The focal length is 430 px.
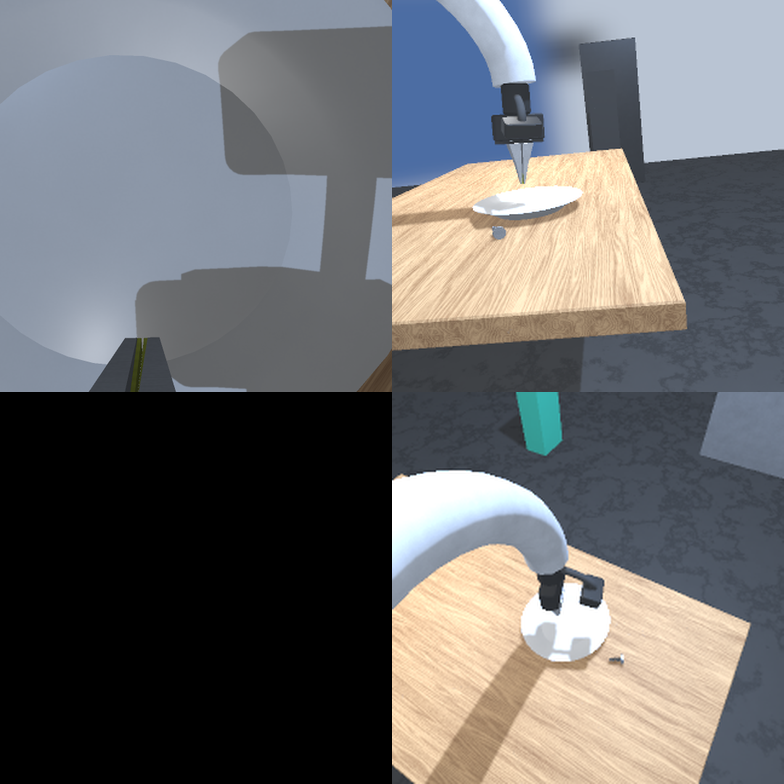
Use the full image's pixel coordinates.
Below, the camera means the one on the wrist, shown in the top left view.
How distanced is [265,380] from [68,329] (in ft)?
0.250

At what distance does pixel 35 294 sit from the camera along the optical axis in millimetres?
149

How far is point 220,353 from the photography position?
0.535 feet

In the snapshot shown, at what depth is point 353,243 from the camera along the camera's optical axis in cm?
14.7

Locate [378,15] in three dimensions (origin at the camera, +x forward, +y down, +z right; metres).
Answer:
(0.115, -0.048, 0.048)

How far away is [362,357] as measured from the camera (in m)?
0.153

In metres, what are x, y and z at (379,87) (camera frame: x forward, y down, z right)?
(0.125, -0.031, 0.053)

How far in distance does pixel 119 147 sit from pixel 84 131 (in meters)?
0.012

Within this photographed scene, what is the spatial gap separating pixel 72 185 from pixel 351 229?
0.094 metres

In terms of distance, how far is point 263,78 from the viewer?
0.130 m

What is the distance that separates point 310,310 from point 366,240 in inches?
1.30

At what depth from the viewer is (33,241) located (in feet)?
0.467

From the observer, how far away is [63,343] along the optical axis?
15.6 cm

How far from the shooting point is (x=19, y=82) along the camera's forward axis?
0.412 ft

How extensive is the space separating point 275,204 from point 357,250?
32 mm

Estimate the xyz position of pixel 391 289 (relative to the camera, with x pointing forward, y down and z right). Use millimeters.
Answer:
(147, 32, 66)

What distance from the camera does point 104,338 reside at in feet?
0.517
